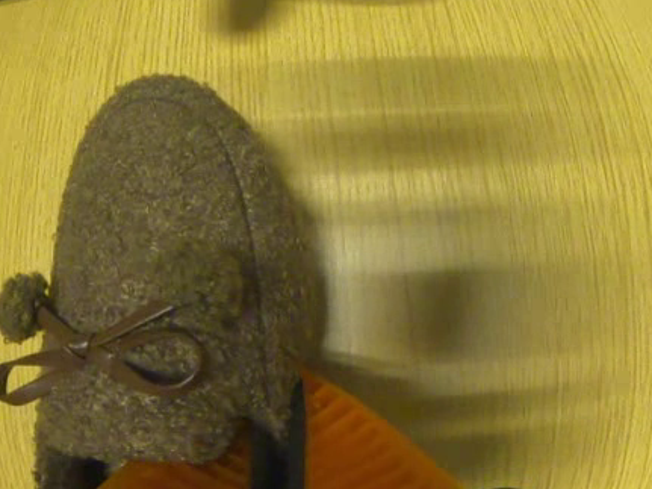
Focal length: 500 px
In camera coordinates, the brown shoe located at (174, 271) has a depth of 119 millimeters.
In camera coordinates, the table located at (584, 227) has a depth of 189 millimeters.
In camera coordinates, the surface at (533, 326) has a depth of 186 millimeters.
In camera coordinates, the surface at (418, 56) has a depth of 206 millimeters.
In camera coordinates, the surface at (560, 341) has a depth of 184 millimeters.
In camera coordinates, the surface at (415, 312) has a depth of 191 millimeters.
